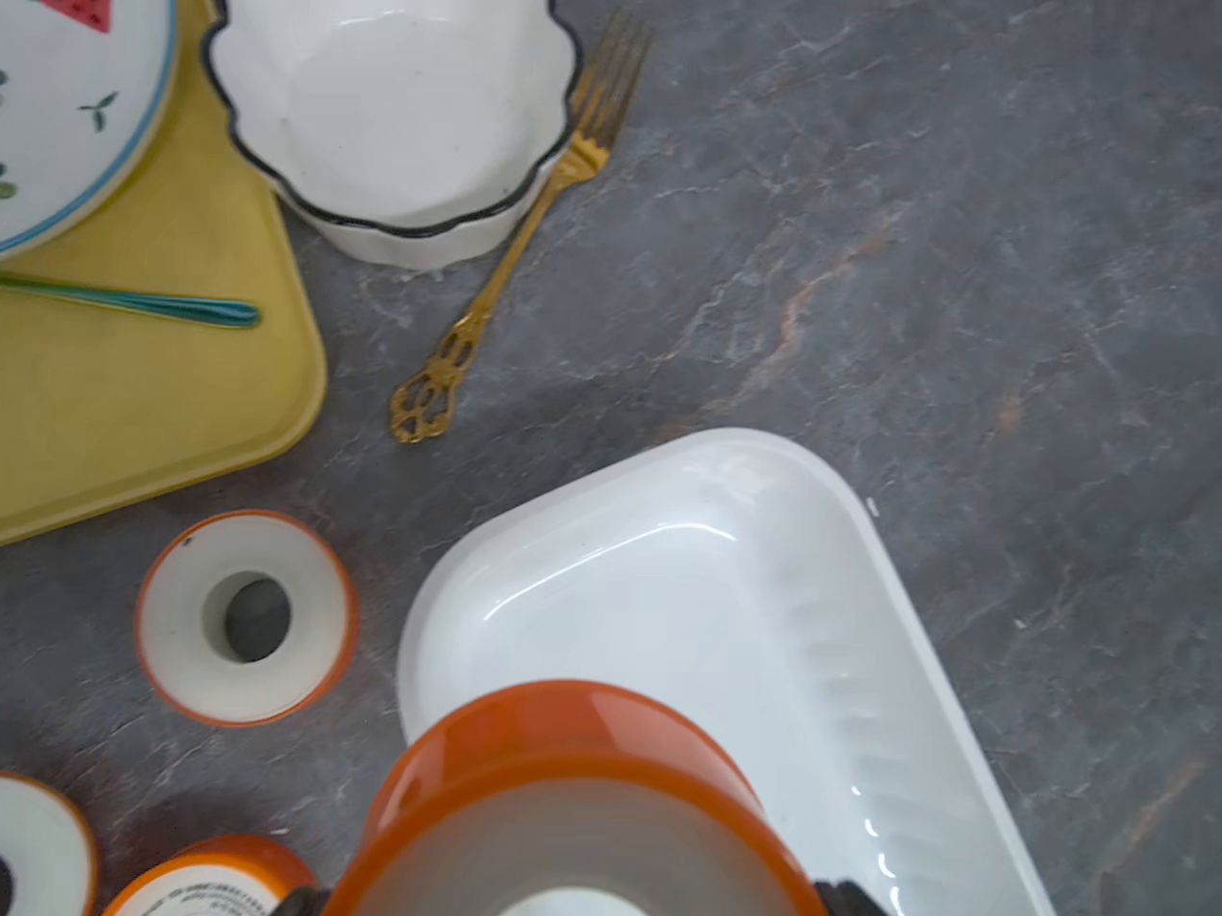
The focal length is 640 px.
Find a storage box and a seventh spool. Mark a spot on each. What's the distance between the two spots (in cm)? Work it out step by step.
Storage box: pixel (898, 664), depth ≈ 22.5 cm
Seventh spool: pixel (174, 613), depth ≈ 22.4 cm
Difference in the image plane ≈ 25.4 cm
Depth difference = 22.5 - 22.4 = 0.1 cm
Total distance = √(difference in the image plane² + depth difference²) = √(25.4² + 0.1²) = 25.4 cm
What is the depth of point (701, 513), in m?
0.26
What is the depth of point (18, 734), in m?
0.23
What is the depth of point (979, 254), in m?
0.32
